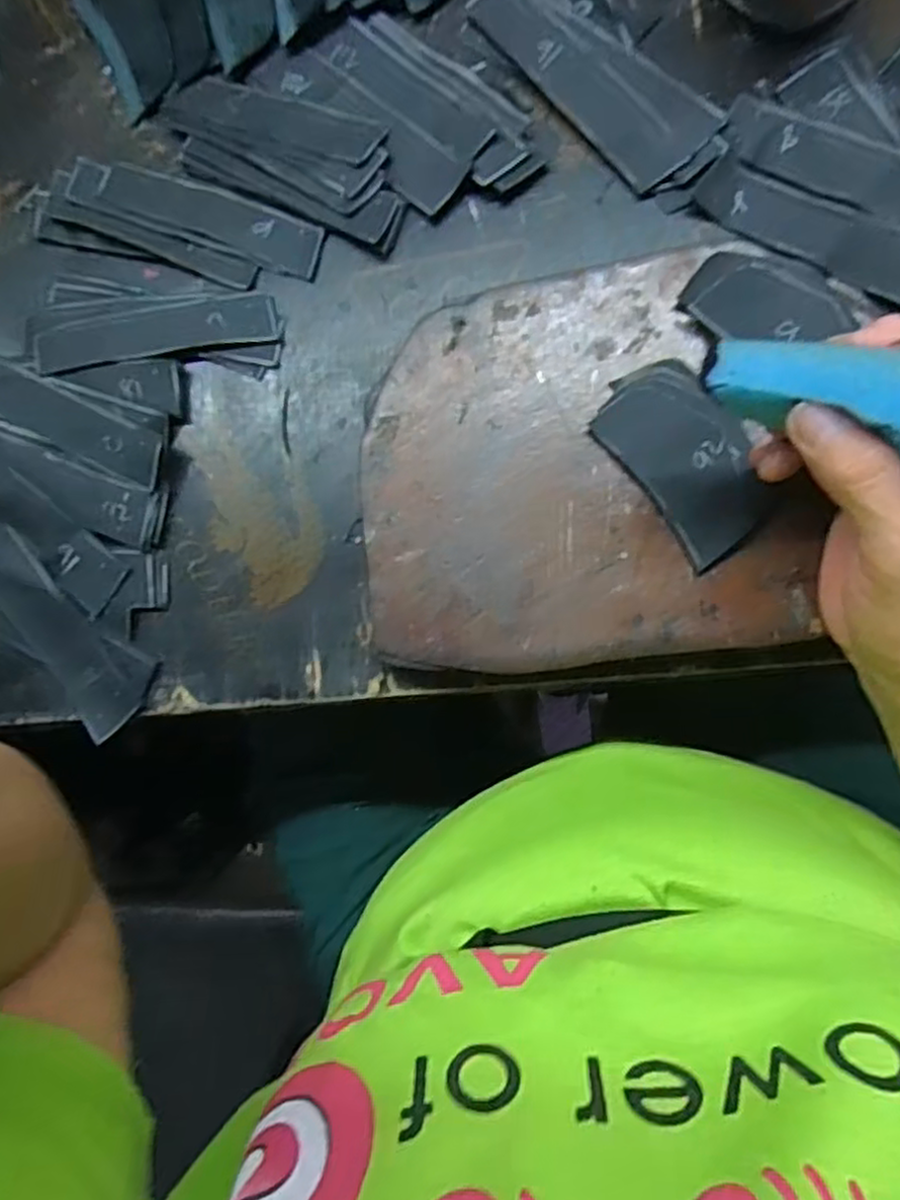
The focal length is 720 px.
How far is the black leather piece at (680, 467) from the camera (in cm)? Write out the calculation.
Endpoints: (620, 378), (745, 541)
True size ~ 8.7 cm
Apparent size = sqrt((745 - 620)**2 + (541 - 378)**2) = 205 px
Distance = focal length * true size / apparent size = 720 * 8.7 / 205 = 30.6 cm
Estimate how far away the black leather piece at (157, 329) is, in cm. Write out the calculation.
Endpoints: (33, 349), (276, 313)
True size ~ 12.4 cm
Apparent size = sqrt((276 - 33)**2 + (349 - 313)**2) = 246 px
Distance = focal length * true size / apparent size = 720 * 12.4 / 246 = 36.3 cm
